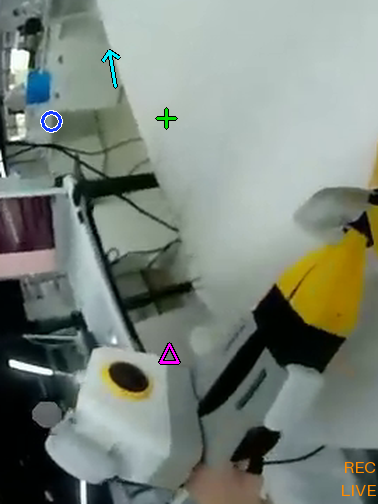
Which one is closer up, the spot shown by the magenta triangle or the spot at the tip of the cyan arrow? spot shown by the magenta triangle
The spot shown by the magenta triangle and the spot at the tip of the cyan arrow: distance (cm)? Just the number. 222
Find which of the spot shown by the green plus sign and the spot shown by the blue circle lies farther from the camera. spot shown by the blue circle
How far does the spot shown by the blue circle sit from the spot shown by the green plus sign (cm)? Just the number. 283
